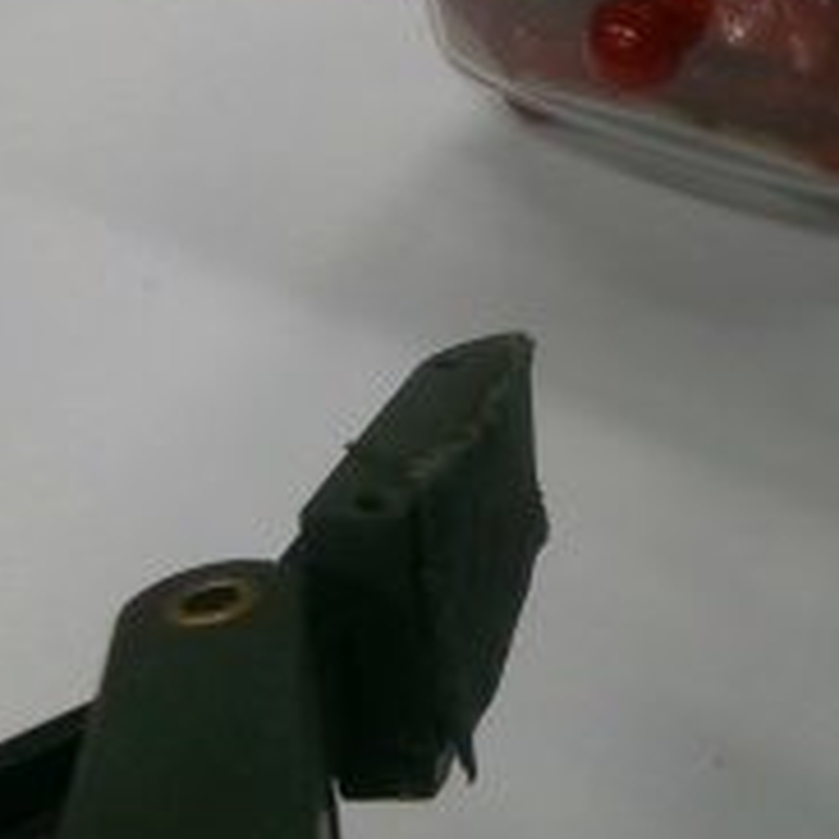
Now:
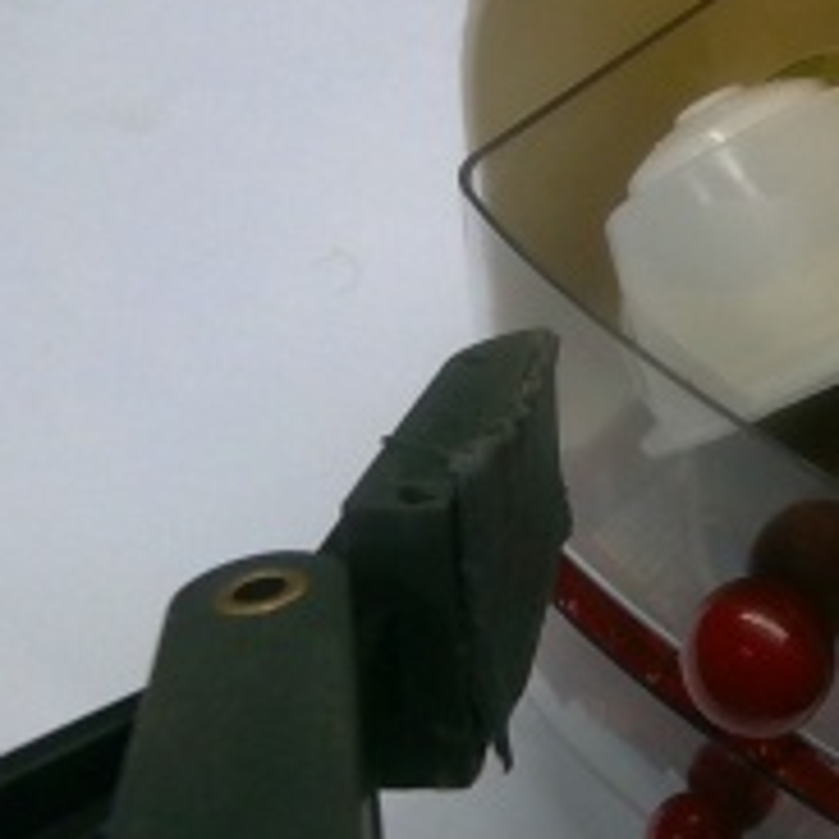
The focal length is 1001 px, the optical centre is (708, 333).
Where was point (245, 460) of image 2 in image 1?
[170, 19]
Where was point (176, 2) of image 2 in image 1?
out of view
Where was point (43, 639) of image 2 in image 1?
out of view
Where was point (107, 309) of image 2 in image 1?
out of view
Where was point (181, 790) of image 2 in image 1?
on the gripper
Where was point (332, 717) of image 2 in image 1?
on the gripper
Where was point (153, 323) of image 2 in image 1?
out of view
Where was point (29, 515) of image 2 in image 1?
out of view
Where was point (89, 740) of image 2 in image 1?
on the gripper
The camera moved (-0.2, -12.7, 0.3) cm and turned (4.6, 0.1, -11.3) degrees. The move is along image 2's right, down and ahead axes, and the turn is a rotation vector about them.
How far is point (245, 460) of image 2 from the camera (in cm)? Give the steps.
Same point in image 1: (170, 19)
Lens distortion: small
Without the rotation = (170, 19) rotated by (-4.6, -0.1, 11.3) degrees = (244, 8)
Shift in y = 8 - 460 = -452 px
Pixels from centre = 8 - 333 = -325 px
Depth = (focal length * move down - pixels from centre * move ahead) / shift = (1001 * (-12.7) - (-325) * 0.3) / (-452) = (-12712.7 - (-97.5)) / (-452) = -12615.2 / (-452) = 27.9 cm
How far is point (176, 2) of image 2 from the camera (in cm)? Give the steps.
Same point in image 1: out of view, so can't triangulate
Estimated depth: about 41.9 cm
